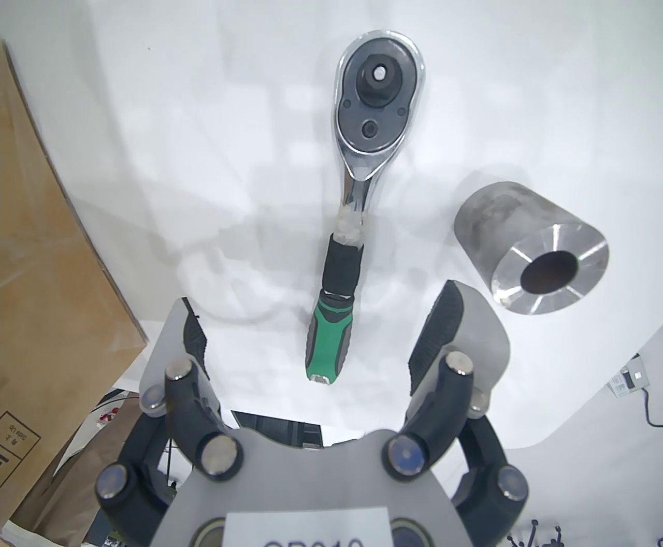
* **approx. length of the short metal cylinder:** 0.059 m
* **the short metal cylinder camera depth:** 0.081 m
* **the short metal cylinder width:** 0.041 m
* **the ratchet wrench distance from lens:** 0.104 m
